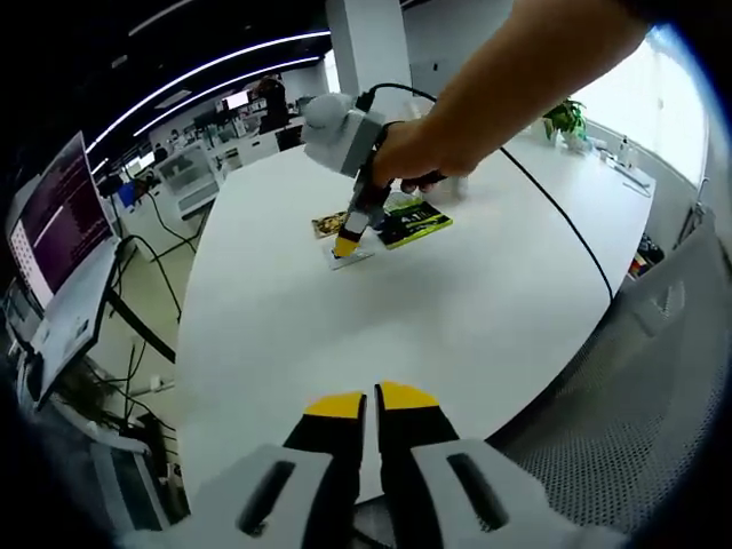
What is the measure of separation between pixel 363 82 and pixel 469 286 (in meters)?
2.956

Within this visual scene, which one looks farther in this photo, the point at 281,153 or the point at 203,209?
the point at 203,209

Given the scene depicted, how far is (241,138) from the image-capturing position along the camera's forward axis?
6.996 ft

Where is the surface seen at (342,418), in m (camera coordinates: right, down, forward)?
(-0.010, 0.054, 0.078)

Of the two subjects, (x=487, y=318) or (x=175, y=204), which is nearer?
(x=487, y=318)

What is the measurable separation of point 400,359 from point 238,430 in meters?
0.174

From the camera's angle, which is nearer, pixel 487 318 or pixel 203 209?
pixel 487 318

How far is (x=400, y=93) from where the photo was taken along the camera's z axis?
239.1 cm

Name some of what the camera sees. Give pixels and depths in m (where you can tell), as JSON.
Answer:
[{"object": "black cable", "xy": [561, 213]}, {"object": "gold foil packet", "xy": [328, 223], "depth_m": 0.394}, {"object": "white table", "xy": [343, 332], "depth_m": 0.241}, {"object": "small plant", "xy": [566, 118]}, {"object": "monitor", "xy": [64, 217]}]

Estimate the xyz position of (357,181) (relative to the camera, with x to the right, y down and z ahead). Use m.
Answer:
(-0.013, -0.093, 0.229)

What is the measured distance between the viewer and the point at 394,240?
33.5cm

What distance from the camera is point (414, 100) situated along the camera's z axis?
30.3cm

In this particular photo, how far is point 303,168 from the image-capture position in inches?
25.97

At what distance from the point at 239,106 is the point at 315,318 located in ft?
17.157

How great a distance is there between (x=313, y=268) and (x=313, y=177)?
36.2 centimetres

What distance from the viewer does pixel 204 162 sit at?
132.5 centimetres

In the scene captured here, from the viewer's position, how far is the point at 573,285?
0.232 m

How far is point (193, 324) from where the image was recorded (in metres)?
0.270
